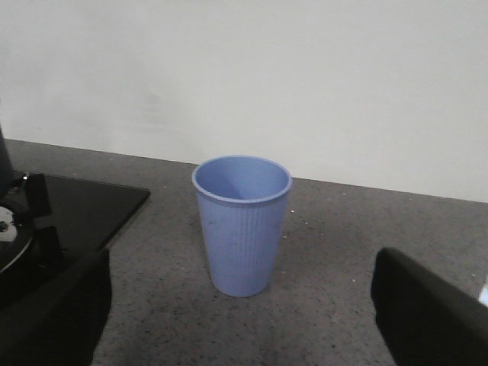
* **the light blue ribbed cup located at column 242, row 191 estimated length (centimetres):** 12.4
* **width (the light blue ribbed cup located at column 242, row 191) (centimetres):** 6.7
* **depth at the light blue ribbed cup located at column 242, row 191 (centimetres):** 35.2
